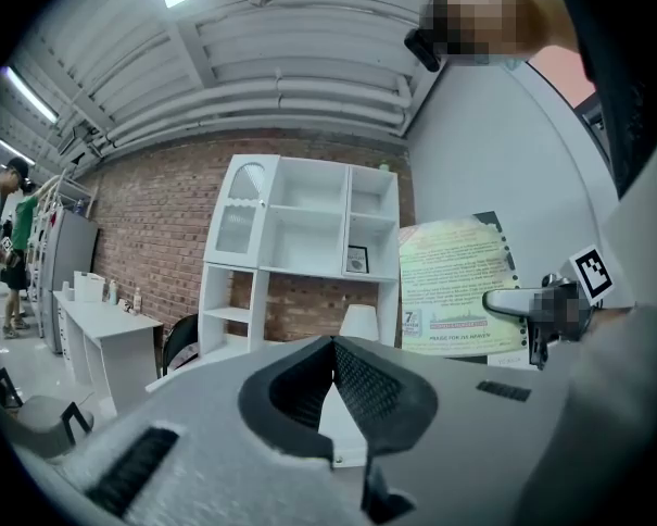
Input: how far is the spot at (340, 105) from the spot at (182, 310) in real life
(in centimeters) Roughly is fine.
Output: 188 cm.
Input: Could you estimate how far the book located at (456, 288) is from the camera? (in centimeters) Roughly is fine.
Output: 19 cm.
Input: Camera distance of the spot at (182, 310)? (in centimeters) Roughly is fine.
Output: 92 cm.
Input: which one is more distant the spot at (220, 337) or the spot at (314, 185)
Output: The spot at (314, 185).
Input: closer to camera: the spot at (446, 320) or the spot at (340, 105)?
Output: The spot at (446, 320).
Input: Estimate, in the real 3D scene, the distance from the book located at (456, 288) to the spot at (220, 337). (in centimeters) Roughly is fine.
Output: 111 cm.
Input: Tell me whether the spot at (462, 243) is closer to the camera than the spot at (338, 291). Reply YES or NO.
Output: YES.
